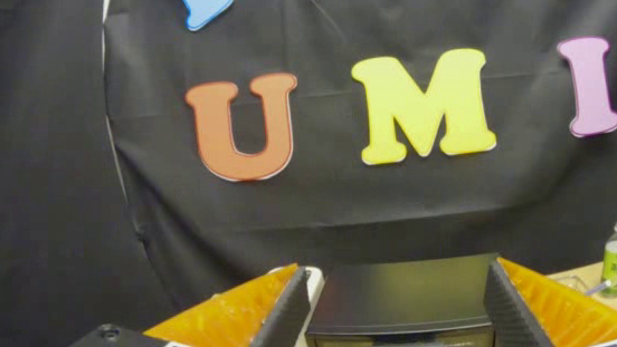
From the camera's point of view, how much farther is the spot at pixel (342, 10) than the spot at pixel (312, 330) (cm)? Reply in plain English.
by 42 cm
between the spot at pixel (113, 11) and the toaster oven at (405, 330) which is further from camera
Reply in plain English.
The spot at pixel (113, 11) is further.
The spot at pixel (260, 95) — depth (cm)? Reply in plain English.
Maybe 97 cm.
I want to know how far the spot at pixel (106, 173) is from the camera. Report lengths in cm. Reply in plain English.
It's 97 cm away.
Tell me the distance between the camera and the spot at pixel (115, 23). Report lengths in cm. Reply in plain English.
I'd estimate 100 cm.
